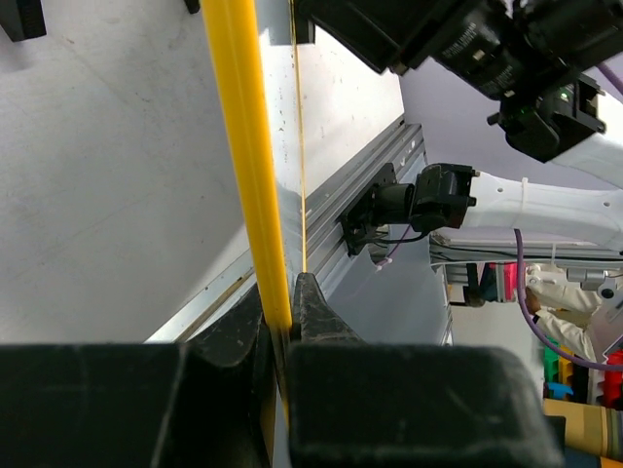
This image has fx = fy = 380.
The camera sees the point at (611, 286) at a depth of 30.3 inches.
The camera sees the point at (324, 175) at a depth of 19.4 inches.
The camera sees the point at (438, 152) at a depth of 32.1 inches.
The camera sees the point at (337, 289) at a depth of 20.6 inches.
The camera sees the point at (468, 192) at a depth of 19.7 inches.
